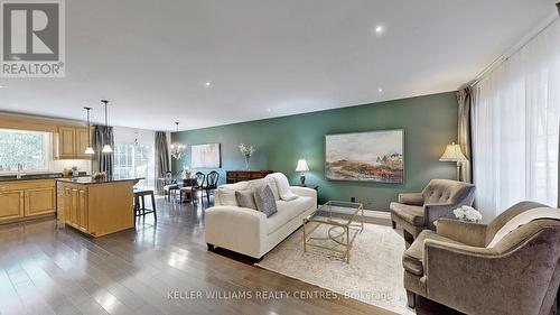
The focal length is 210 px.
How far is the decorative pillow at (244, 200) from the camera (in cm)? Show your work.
Endpoints: (235, 198), (254, 198)
Physical size ≈ 27.5 cm
Size in pixels = 254 − 235 = 19 px
Distance = focal length × physical size ÷ size in pixels = 210 × 27.5 ÷ 19 = 303.9 cm
